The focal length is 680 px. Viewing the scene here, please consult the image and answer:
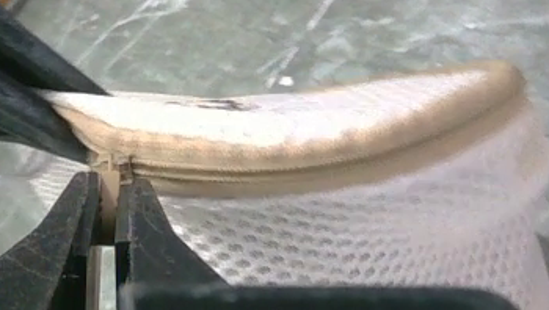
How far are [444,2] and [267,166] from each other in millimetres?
236

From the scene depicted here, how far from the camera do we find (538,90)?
33.4 cm

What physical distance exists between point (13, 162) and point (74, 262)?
48.1cm

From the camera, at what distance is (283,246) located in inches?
7.04

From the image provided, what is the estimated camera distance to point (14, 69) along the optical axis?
0.525 ft

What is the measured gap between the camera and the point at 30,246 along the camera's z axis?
9.6cm

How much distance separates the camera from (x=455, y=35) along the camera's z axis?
36.3cm

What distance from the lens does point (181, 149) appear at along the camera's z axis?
0.159 metres

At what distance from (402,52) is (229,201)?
0.231 meters

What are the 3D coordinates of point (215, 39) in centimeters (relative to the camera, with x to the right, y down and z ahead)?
(-4.0, -7.7, 45.3)

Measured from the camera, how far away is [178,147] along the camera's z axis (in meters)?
0.159

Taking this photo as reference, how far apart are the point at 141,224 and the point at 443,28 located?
11.46 inches

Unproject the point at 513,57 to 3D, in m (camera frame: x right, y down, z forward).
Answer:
(0.110, -0.047, 0.345)

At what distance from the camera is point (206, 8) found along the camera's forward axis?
46.6 cm

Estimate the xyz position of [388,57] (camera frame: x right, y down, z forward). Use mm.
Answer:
(59, -53, 381)

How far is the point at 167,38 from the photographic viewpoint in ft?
1.567
